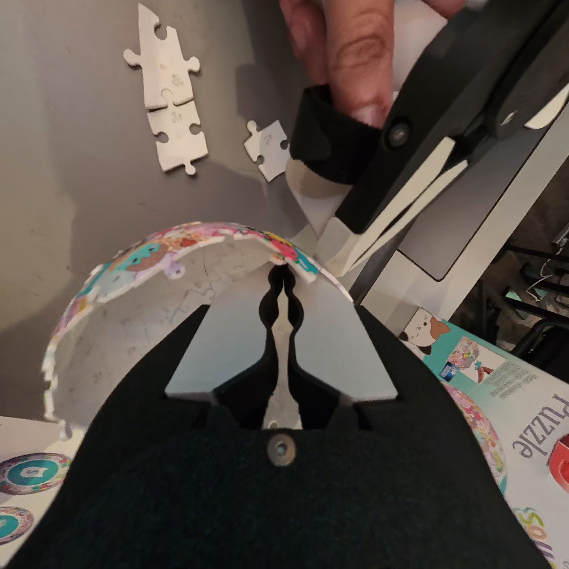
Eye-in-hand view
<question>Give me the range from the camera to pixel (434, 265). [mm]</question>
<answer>264</answer>
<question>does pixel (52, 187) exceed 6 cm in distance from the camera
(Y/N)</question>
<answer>Y</answer>
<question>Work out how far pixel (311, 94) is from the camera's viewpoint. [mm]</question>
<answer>84</answer>
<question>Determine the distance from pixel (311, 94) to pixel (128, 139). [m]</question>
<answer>0.103</answer>
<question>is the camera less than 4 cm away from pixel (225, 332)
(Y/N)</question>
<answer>N</answer>
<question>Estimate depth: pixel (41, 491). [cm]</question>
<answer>18.3</answer>
